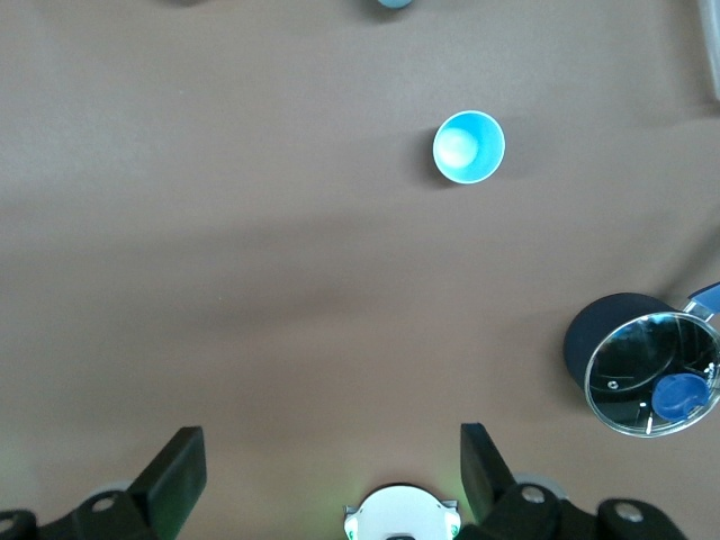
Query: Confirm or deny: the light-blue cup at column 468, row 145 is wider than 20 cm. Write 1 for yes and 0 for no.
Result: 0
